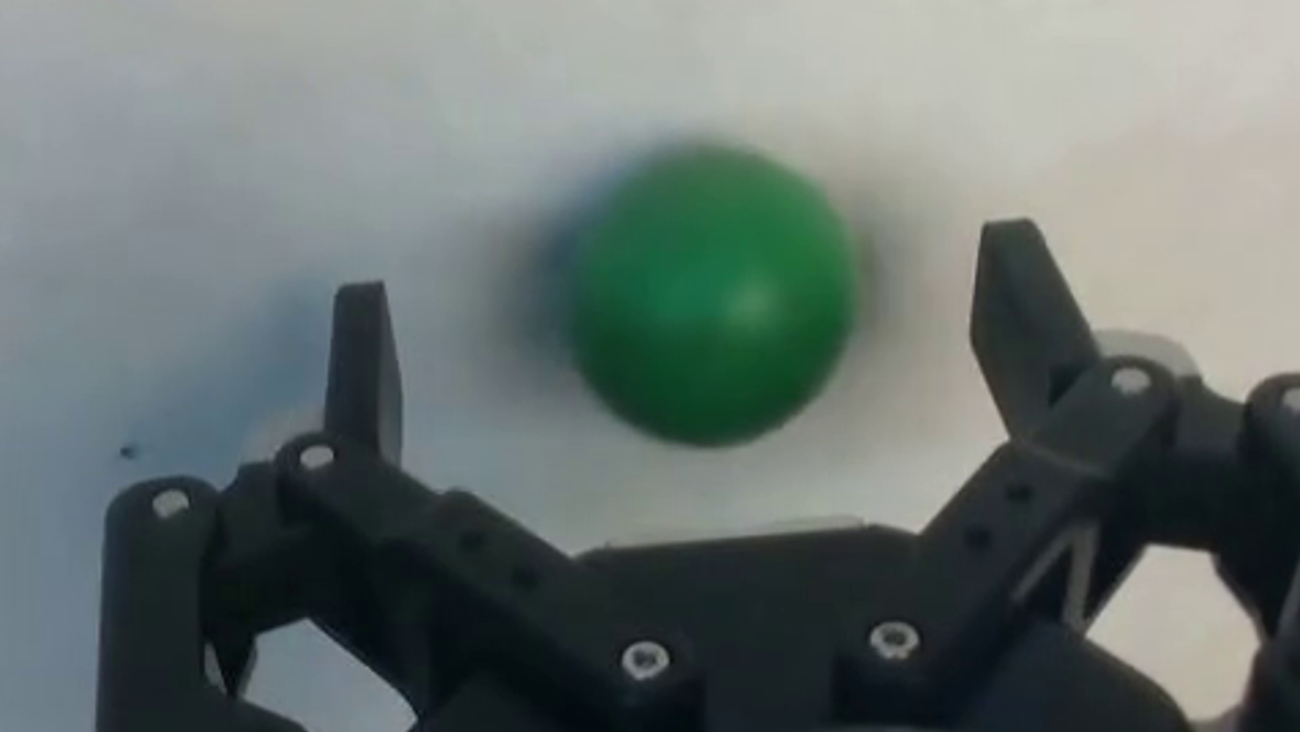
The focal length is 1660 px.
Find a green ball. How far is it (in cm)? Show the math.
Pixel: (716, 260)
Edges: (715, 148), (715, 443)
Size in the image = 443 - 148 = 295 px
Real size ≈ 4.3 cm
Depth = focal length × real size / size in the image = 1660 × 4.3 / 295 = 24.2 cm
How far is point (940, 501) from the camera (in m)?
0.304
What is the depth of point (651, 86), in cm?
25.5
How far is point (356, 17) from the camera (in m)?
0.247
